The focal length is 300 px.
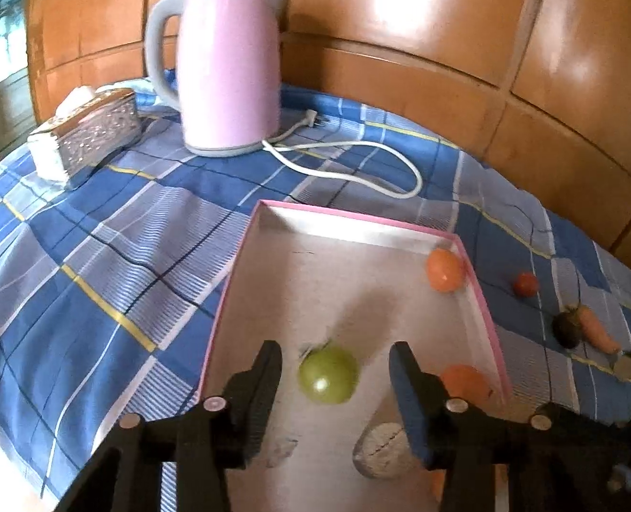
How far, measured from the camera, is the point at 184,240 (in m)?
0.245

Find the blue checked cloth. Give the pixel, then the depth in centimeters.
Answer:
(96,243), 23.4 centimeters

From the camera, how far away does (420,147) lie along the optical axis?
1.397 feet

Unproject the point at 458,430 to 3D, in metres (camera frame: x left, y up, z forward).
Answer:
(-0.037, -0.045, 0.060)

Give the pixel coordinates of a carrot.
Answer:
[597, 330]

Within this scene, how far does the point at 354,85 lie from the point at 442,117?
0.153m

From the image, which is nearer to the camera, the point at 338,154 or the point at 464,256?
the point at 464,256

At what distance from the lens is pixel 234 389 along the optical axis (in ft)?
0.274

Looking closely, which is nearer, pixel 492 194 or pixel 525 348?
pixel 525 348

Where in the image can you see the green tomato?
(328, 375)

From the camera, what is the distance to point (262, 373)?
93 mm

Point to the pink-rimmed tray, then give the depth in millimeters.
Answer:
[361, 223], 250 millimeters

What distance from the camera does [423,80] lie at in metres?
0.385

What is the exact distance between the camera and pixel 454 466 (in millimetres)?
49

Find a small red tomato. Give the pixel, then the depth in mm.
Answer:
[525,283], 250 mm

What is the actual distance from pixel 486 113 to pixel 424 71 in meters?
0.120

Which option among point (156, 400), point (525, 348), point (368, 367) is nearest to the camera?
point (156, 400)

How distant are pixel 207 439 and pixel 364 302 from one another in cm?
17.1

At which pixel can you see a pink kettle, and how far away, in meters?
(226, 66), 0.284 meters

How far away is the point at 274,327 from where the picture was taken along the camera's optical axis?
19.4 cm

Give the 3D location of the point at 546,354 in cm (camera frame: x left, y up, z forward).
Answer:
(-22.2, -9.3, 20.7)

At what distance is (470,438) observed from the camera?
0.057 meters

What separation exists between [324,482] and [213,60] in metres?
0.405
